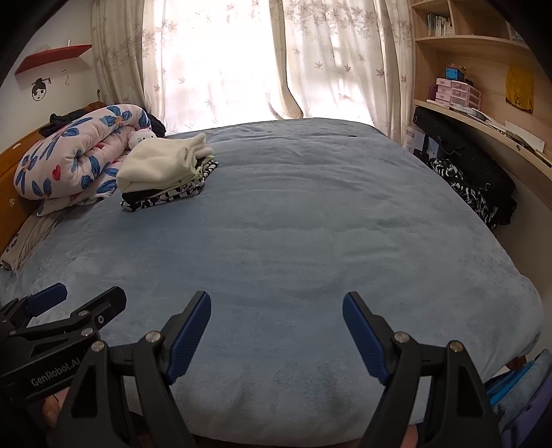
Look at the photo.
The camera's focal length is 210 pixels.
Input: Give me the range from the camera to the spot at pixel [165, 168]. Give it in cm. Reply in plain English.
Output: Measured from the camera, the spot at pixel [165, 168] is 51.2 cm away.
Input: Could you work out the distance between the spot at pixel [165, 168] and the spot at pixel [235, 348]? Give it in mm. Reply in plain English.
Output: Measured in 3D, the distance from the spot at pixel [165, 168] to the spot at pixel [235, 348] is 508 mm.
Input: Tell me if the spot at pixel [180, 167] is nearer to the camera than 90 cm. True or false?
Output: True
